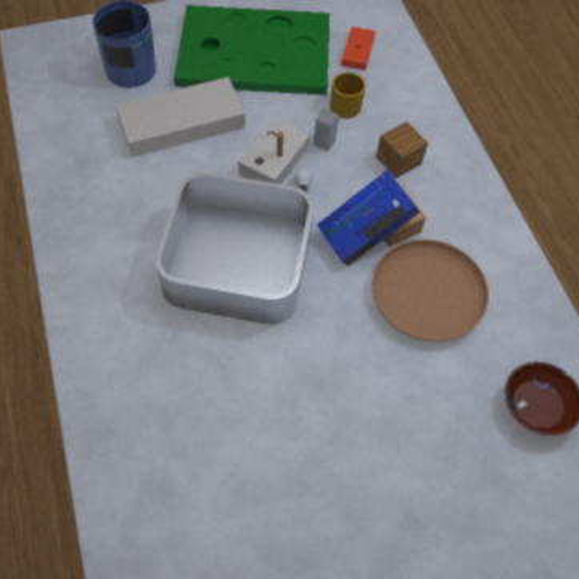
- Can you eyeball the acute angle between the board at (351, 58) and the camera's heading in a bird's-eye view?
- around 10°
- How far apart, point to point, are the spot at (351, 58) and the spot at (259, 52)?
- around 5 inches
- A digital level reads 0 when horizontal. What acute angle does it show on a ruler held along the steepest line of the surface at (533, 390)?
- around 1°
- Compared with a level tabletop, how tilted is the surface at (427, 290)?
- around 0°
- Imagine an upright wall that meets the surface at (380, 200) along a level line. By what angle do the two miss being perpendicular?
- around 29°
